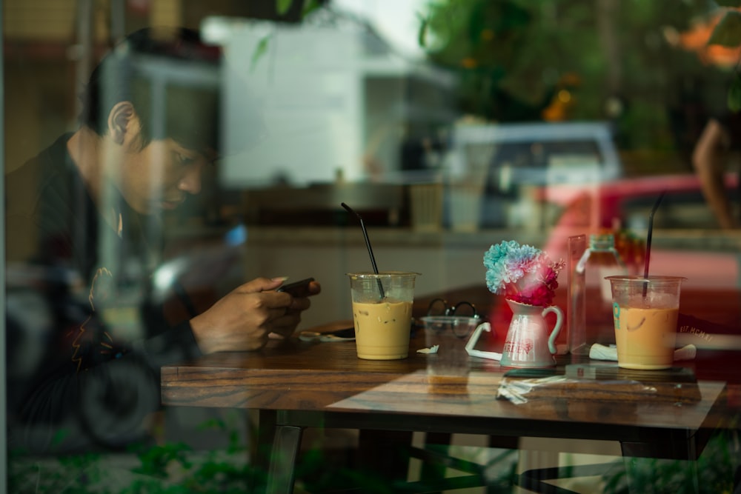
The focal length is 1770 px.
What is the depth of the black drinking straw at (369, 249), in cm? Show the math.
Edges: (343, 202), (384, 297)
True span ≈ 13.8 cm
Apparent span = √((384 - 343)² + (297 - 202)²) = 103 px
Depth = focal length × true span / apparent span = 1770 × 13.8 / 103 = 237.1 cm
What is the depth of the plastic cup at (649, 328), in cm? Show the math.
Edges: (649, 276), (649, 370)
True span ≈ 10.3 cm
Apparent span = 370 - 276 = 94 px
Depth = focal length × true span / apparent span = 1770 × 10.3 / 94 = 193.9 cm
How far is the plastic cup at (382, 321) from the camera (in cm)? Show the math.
Edges: (383, 272), (383, 360)
True span ≈ 10.2 cm
Apparent span = 360 - 272 = 88 px
Depth = focal length × true span / apparent span = 1770 × 10.2 / 88 = 205.2 cm
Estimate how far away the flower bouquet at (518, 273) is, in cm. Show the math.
Edges: (483, 261), (558, 284)
True span ≈ 8.8 cm
Apparent span = √((558 - 483)² + (284 - 261)²) = 78 px
Depth = focal length × true span / apparent span = 1770 × 8.8 / 78 = 199.7 cm
